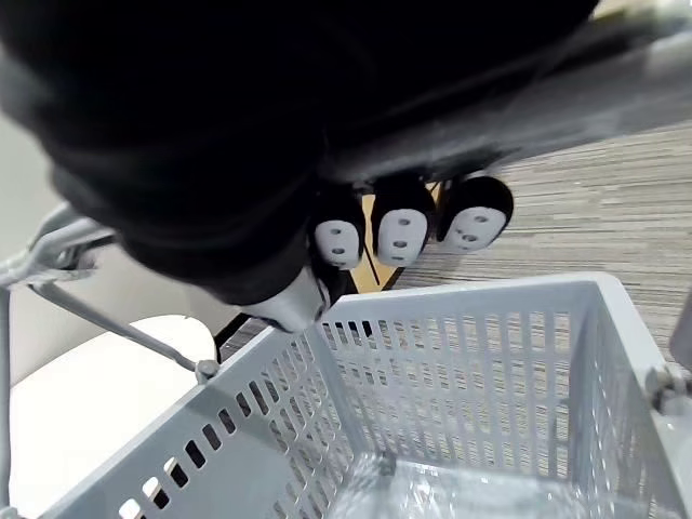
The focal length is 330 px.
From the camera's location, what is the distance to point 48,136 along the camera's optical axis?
46 millimetres

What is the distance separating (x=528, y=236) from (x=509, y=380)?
1096 mm

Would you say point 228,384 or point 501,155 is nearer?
point 501,155

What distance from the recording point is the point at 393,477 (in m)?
0.322

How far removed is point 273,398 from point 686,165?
1731 millimetres

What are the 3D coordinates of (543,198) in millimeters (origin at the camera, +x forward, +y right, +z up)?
(1339, 840, 302)

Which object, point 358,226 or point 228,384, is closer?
point 358,226

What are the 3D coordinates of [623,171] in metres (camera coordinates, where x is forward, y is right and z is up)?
(1.309, 1.150, 0.407)

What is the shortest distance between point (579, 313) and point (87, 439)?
69.9cm

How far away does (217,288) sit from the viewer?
0.228 feet

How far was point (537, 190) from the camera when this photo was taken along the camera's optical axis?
1.398 metres

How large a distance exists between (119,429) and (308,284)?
1.992ft

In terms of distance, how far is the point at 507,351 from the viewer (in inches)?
9.59

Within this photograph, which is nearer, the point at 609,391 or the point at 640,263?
the point at 609,391

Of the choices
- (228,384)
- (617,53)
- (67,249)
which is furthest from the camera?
(228,384)

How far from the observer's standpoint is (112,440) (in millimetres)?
508

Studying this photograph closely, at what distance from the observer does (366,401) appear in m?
0.336

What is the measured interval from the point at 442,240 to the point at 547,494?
28.2 centimetres

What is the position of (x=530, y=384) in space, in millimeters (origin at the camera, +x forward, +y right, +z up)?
(253, 149, -87)

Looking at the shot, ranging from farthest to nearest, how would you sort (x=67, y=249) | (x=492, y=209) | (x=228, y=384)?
(x=228, y=384)
(x=67, y=249)
(x=492, y=209)

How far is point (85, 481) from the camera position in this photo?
18.1 cm

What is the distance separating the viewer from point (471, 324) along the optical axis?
254mm

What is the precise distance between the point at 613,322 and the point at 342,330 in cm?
20.0
